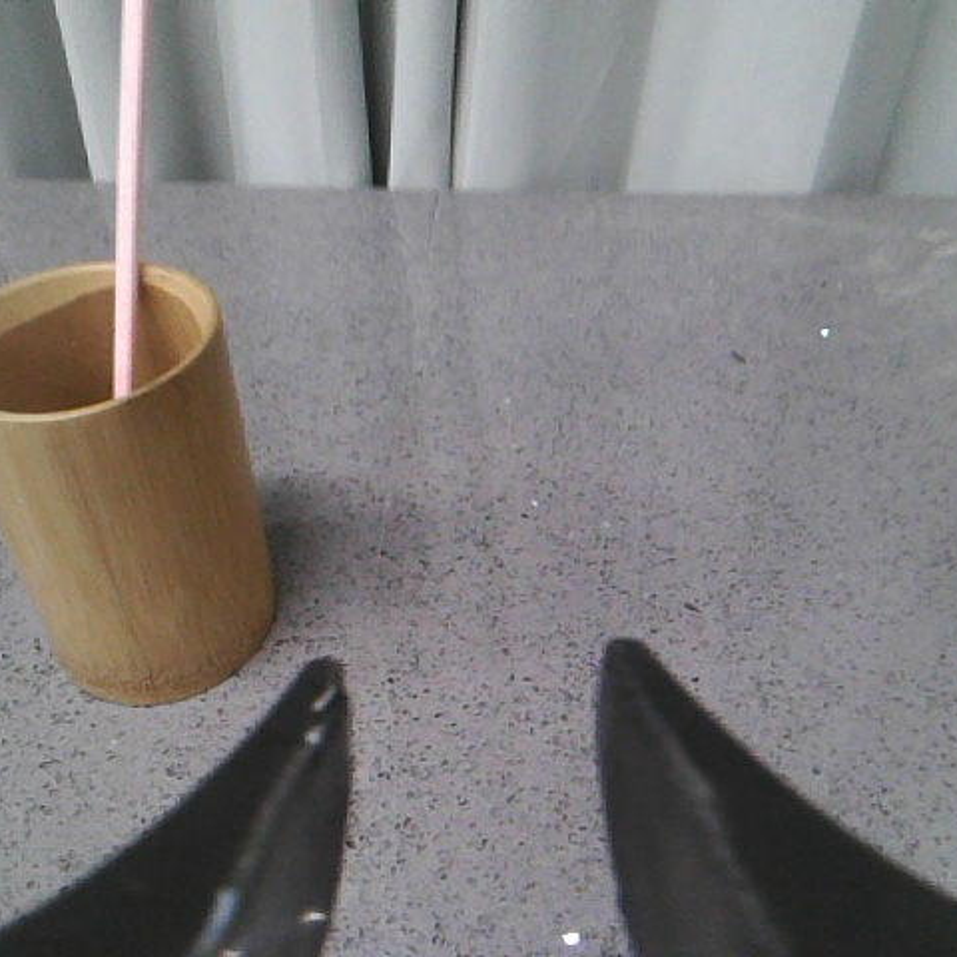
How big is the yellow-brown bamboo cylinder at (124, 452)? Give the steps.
Real size ~ 14.7 cm
Opposite edges: (43, 273), (225, 676)
Size in pixels = sqrt((225 - 43)**2 + (676 - 273)**2) = 442 px
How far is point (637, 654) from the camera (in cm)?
11.2
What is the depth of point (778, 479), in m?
0.429
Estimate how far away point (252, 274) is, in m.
0.565
